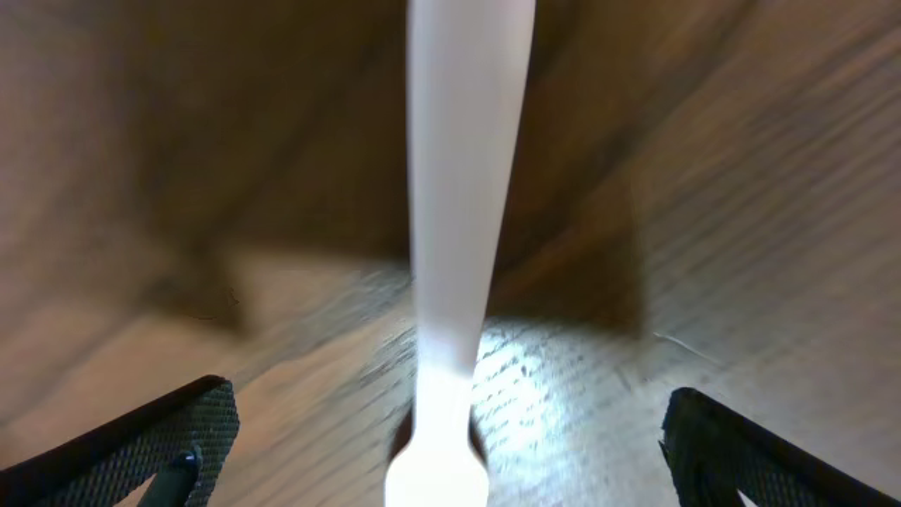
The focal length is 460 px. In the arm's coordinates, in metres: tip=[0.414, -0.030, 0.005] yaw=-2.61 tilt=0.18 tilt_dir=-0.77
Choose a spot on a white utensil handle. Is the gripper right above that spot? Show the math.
White utensil handle: at (470, 34)
Going straight down, the gripper lands at: (448, 381)
Offset right in the picture ≈ 0.003 m
Offset up in the picture ≈ 0.076 m
Picture right, in the arm's axes = (cos(yaw), sin(yaw)) = (cos(-2.61), sin(-2.61)) = (-0.862, -0.507)
Picture up, in the arm's axes = (-sin(yaw), cos(yaw)) = (0.507, -0.862)
Move = offset right · picture right + offset up · picture up = 0.003 · (-0.862, -0.507) + 0.076 · (0.507, -0.862) = (0.036, -0.067) m
New position = tip + move = (0.414, -0.030) + (0.036, -0.067) = (0.450, -0.097) m
Distance to move = √(0.036² + (-0.067)²) = 0.076 m
Lined up (within 0.02 m)? 0.076 ≥ 0.02, so no
